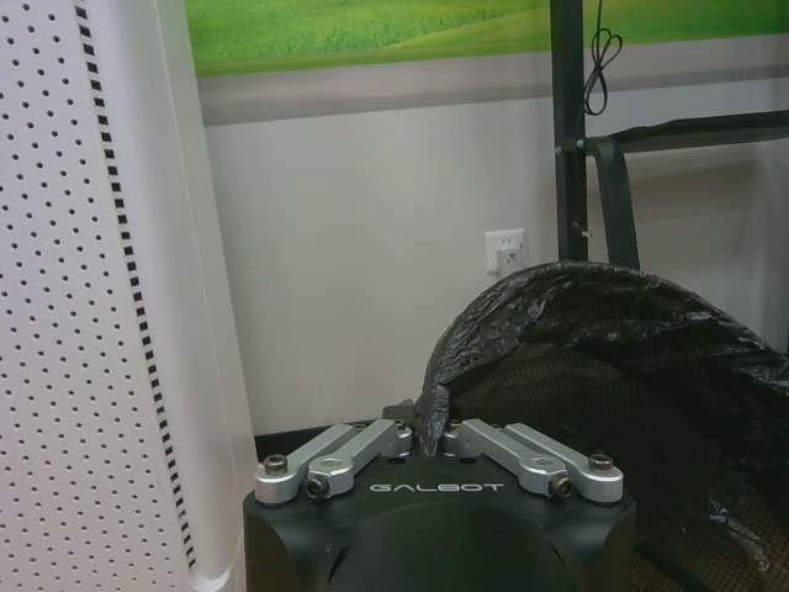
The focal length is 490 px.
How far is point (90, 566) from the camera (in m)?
0.473
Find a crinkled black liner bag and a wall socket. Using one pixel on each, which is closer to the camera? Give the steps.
Crinkled black liner bag: at (609, 358), depth ≈ 28.5 cm
Wall socket: at (506, 258), depth ≈ 99.1 cm
Comparison: 28.5 < 99.1
Closer: crinkled black liner bag
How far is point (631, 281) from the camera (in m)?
0.254
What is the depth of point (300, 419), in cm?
104.2
